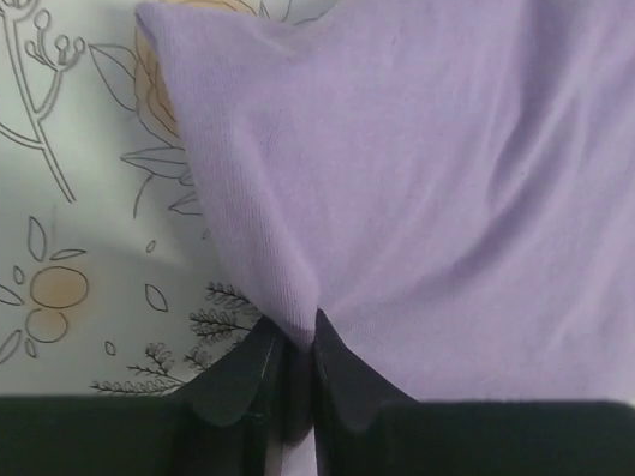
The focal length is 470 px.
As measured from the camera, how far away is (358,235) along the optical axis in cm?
15.2

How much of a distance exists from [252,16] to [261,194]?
46mm

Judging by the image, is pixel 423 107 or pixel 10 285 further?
pixel 423 107

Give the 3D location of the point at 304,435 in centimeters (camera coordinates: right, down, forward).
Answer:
(-0.4, 5.7, 13.2)

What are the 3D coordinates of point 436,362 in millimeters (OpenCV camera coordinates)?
(48, 50, 190)

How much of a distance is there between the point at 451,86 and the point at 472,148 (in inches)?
0.96

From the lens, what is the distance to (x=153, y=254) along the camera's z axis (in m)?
0.12

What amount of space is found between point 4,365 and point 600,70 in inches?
9.34

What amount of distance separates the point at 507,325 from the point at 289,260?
13.1cm

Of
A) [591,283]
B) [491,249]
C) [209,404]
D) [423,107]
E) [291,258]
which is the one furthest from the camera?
[591,283]

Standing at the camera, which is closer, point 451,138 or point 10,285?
point 10,285

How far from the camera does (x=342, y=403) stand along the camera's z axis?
0.07 metres

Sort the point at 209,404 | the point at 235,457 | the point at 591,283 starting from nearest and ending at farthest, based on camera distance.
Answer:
the point at 235,457
the point at 209,404
the point at 591,283

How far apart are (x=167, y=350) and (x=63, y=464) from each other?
0.11 m

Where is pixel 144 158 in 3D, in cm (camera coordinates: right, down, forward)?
(-4.3, -2.0, 11.6)

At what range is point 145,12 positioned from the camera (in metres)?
0.10

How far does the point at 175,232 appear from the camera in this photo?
125 millimetres

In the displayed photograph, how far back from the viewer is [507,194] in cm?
18.9

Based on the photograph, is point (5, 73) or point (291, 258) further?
point (291, 258)

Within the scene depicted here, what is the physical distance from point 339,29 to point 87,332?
105 mm

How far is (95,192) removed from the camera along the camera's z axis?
0.11 m

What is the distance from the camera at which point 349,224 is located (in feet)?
0.49

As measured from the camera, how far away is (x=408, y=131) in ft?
0.51
